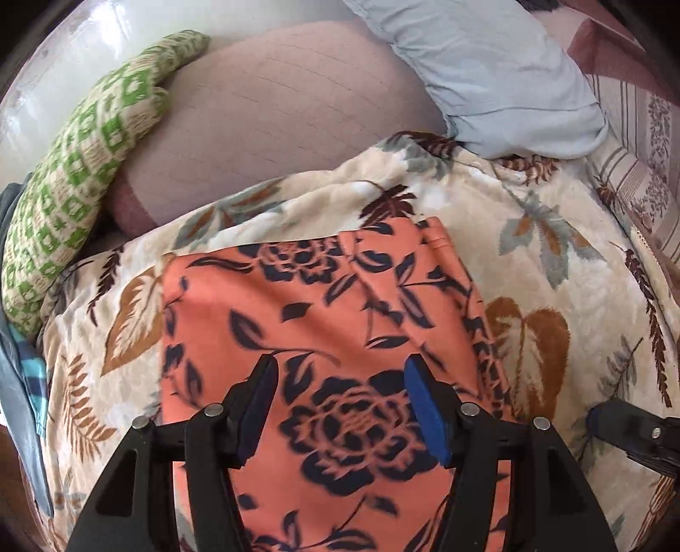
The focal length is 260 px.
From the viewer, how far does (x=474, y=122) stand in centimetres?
20.4

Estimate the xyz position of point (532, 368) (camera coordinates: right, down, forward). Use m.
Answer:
(0.156, 0.062, 0.161)

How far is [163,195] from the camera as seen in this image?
0.29 meters

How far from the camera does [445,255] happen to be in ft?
0.54

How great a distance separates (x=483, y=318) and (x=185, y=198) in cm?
37.6

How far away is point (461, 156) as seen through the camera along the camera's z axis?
0.827 ft

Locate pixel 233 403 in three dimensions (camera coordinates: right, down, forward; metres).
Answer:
(-0.035, 0.037, 0.076)

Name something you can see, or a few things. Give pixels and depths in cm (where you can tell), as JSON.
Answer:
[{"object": "striped sheet", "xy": [629, 170]}, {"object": "green checked pillow", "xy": [89, 156]}, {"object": "pink cushion", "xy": [275, 115], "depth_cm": 26.5}, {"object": "leaf-print blanket", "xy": [552, 237], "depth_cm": 20.4}, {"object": "pale blue pillow", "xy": [488, 72]}]

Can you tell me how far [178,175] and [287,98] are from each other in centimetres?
17.6

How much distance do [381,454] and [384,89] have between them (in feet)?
1.24

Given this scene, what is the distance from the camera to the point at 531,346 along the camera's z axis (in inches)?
6.71

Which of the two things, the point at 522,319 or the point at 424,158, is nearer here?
the point at 522,319

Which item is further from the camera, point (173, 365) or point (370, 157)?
point (370, 157)

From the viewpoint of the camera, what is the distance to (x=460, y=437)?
0.06 meters

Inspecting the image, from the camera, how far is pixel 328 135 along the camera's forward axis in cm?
29.9

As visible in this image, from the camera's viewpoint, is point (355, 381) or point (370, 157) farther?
point (370, 157)

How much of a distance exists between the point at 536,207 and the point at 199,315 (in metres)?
0.33

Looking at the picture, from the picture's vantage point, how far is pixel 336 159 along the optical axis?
12.87 inches
